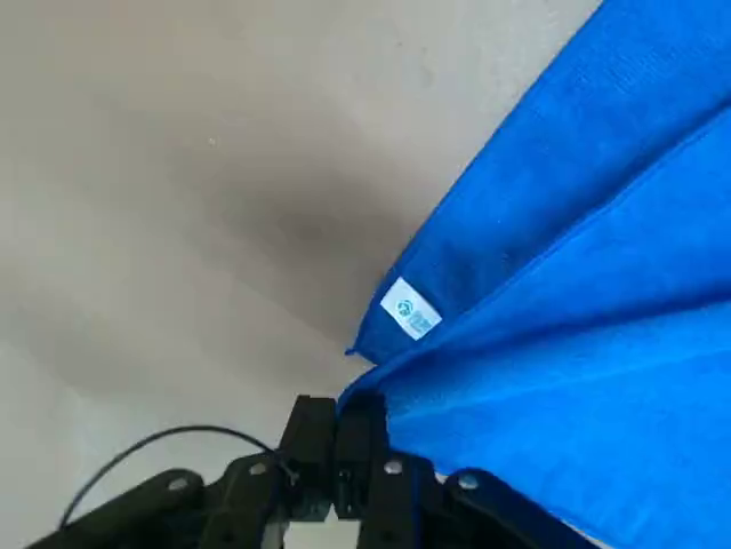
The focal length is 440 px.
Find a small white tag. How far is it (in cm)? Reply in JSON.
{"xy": [410, 313], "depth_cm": 26.2}
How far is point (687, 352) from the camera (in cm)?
23.5
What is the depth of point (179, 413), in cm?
31.7
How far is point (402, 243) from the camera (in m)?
0.25
